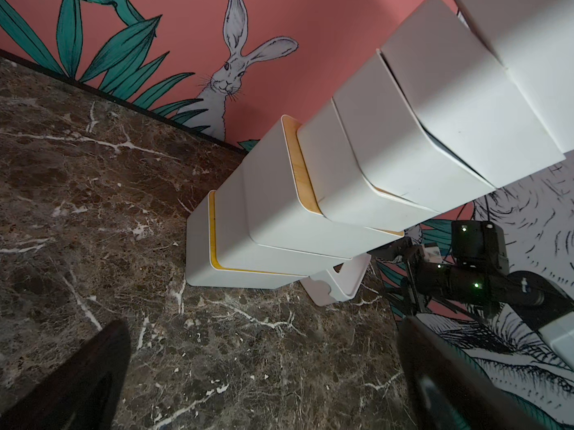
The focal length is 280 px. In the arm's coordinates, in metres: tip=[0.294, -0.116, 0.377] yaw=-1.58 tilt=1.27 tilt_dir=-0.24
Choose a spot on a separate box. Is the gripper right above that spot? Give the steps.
Separate box: at (468, 105)
Going straight down, the gripper lands at: (69, 405)
Gap right in the picture ≈ 0.143 m
Gap up in the picture ≈ 0.157 m
Picture right, in the arm's axes = (cos(yaw), sin(yaw)) = (cos(-1.58), sin(-1.58)) = (-0.009, -1.000)
Picture up, in the arm's axes = (-sin(yaw), cos(yaw)) = (1.000, -0.009)
Move = gap right * picture right + gap up * picture up = 0.143 * (-0.009, -1.000) + 0.157 * (1.000, -0.009) = (0.156, -0.144) m
Goal = tip + move = (0.294, -0.116) + (0.156, -0.144) = (0.450, -0.260) m
Length of the move = sqrt(0.156^2 + (-0.144)^2) = 0.212 m
Lined up (within 0.02 m)? 0.212 >= 0.02, so no
